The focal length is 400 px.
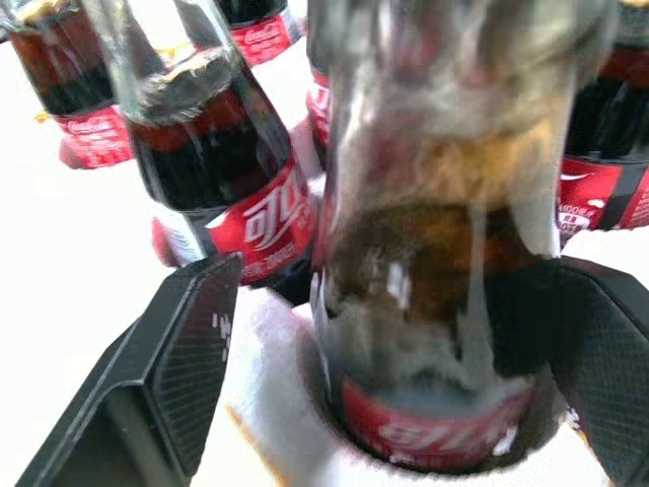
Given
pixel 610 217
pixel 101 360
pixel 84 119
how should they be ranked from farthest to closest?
pixel 84 119, pixel 610 217, pixel 101 360

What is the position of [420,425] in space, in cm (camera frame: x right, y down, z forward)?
(2.1, 3.8, 8.3)

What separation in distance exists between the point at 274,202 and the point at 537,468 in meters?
0.10

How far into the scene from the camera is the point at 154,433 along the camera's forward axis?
0.06 meters

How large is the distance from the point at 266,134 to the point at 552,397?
0.10 meters

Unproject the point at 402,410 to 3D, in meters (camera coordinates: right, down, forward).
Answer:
(0.017, 0.035, 0.083)

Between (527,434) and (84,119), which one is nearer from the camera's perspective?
(527,434)

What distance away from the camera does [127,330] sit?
6.6 centimetres

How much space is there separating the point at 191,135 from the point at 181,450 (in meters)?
0.08

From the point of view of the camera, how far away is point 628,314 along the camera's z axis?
6.4cm

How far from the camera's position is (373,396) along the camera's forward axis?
3.32 inches

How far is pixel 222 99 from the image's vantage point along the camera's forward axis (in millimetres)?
110

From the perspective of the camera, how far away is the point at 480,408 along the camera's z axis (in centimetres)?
8.0

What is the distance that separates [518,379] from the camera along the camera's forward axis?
8.1cm

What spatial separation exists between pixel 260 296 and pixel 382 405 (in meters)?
0.06

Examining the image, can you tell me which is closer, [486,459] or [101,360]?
[101,360]

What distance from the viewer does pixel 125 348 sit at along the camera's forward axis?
62mm

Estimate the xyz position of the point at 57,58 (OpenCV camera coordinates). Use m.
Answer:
(-0.103, -0.073, 0.156)

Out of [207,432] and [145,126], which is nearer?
[207,432]

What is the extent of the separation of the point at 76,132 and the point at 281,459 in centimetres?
15.7

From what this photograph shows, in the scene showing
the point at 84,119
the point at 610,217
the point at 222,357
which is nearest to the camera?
the point at 222,357

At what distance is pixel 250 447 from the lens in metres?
0.09
